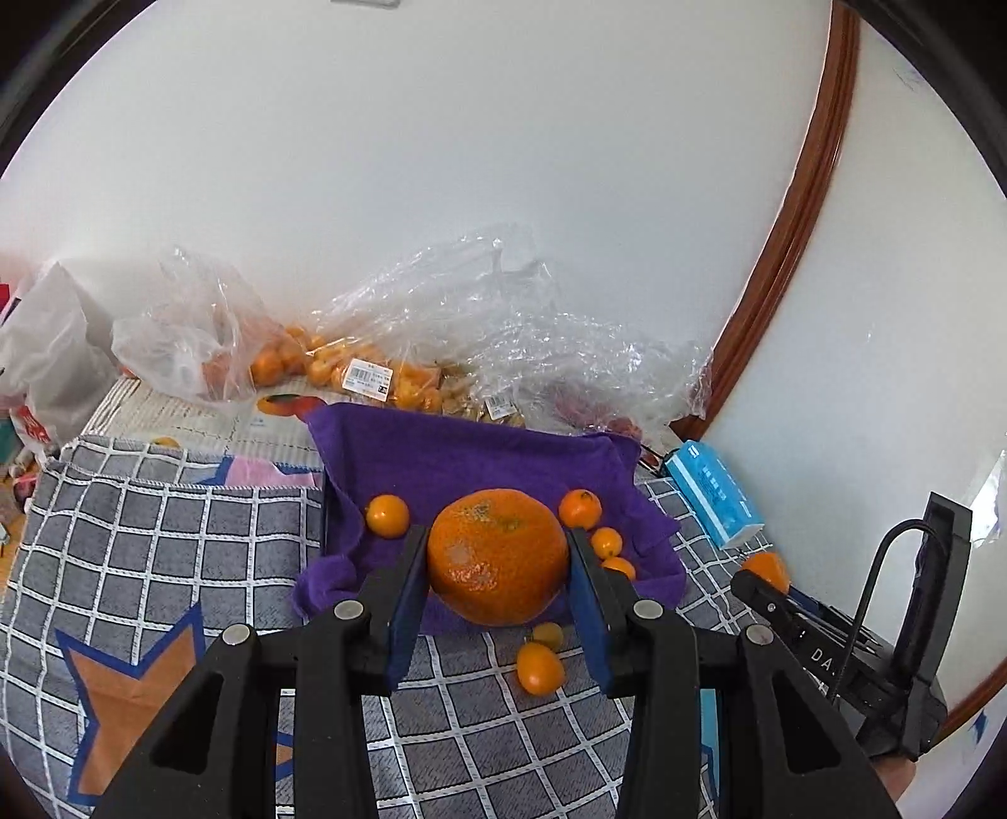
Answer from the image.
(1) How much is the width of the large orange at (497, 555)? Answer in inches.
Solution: Around 1.6 in.
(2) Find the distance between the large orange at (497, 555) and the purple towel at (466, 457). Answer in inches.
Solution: Around 12.1 in.
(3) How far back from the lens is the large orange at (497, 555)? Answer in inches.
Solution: Around 3.8 in.
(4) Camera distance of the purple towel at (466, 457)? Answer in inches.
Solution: Around 15.9 in.
